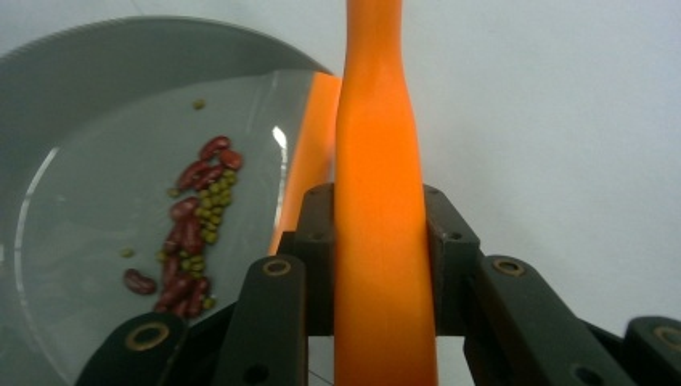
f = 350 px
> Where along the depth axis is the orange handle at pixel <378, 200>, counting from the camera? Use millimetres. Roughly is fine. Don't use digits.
Eighty-seven millimetres
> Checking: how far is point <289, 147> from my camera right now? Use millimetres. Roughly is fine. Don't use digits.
One hundred sixty-eight millimetres
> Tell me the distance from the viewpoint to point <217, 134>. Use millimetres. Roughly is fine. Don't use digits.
One hundred seventy-two millimetres
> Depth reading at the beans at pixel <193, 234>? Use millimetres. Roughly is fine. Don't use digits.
One hundred fifty millimetres
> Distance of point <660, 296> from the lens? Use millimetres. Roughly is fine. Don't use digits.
One hundred thirty-eight millimetres
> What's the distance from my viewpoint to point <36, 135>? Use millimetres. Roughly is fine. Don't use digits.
One hundred fifty-nine millimetres
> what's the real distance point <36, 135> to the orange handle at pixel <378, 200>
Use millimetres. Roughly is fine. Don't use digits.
One hundred sixty-eight millimetres
